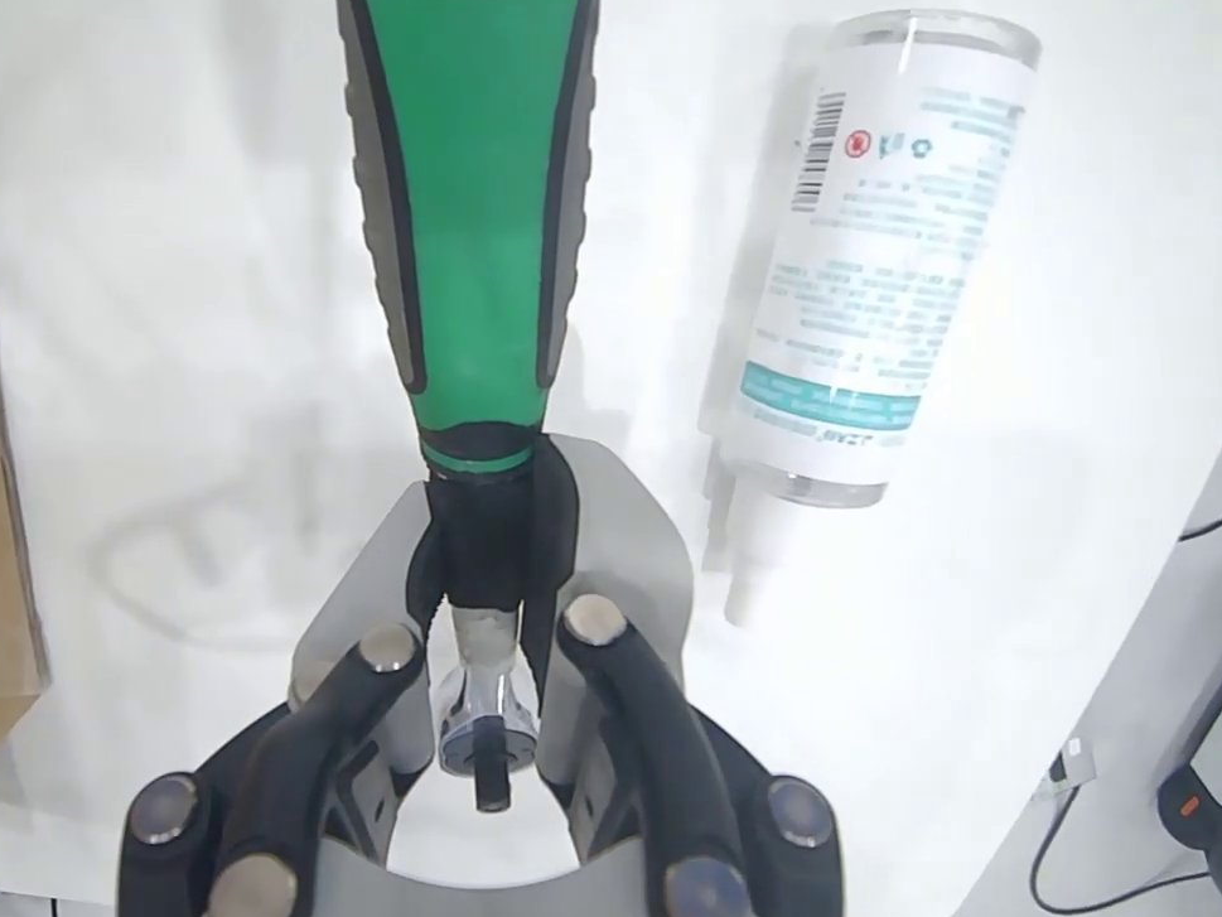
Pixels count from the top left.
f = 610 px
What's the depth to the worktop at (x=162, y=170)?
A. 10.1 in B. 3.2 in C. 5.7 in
C. 5.7 in
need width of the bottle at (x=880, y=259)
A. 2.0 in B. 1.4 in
B. 1.4 in
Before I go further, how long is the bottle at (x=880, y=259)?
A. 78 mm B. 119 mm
B. 119 mm
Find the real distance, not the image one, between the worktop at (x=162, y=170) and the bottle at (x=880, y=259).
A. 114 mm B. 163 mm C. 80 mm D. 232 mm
B. 163 mm
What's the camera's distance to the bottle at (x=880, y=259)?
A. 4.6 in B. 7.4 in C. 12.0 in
A. 4.6 in
